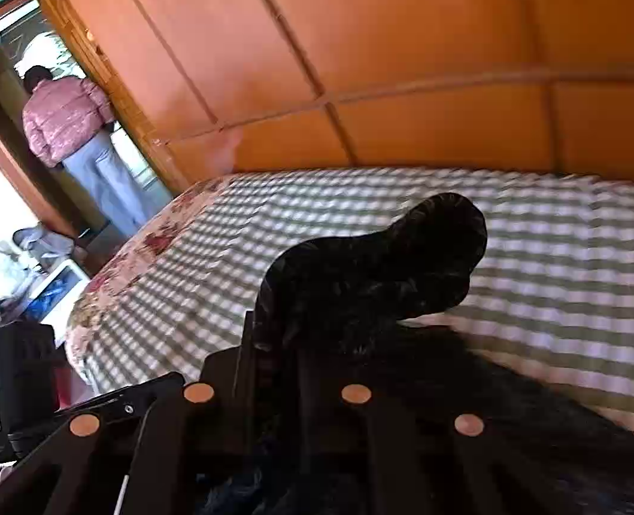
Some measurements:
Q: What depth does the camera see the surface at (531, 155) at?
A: The depth is 461 millimeters.
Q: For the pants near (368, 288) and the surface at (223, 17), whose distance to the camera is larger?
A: I think the surface at (223, 17).
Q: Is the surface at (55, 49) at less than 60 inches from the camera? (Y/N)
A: N
